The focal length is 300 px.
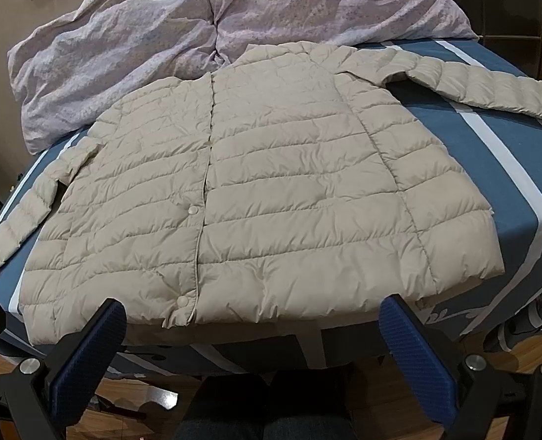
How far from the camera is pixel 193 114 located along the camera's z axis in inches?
17.73

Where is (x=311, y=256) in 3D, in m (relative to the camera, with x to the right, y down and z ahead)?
(0.031, 0.029, 0.237)

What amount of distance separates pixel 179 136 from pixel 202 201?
0.159 metres

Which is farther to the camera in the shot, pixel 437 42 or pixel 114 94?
pixel 114 94

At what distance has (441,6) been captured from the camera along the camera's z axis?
47.0cm

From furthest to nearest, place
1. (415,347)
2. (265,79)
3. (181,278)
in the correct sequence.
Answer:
(265,79)
(181,278)
(415,347)

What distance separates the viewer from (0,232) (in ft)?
1.383

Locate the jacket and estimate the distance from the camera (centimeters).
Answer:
[254,183], 30.4 centimeters

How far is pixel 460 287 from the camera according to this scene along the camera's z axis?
20.7cm

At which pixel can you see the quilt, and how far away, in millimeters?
[233, 5], 536 millimeters

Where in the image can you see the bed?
(516, 167)

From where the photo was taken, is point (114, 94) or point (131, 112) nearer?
point (131, 112)

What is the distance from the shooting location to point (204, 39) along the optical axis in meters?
0.591

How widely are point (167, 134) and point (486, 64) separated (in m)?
0.587

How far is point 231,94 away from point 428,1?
487 millimetres

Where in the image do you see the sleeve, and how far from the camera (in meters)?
(496, 88), 0.330 meters

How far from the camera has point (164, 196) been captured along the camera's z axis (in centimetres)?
32.0

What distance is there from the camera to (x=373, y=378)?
31.23 inches

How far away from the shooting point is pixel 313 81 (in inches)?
17.12

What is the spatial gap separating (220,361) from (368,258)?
0.926 ft

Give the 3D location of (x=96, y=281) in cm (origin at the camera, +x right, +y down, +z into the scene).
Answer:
(-16.5, 6.0, 25.2)
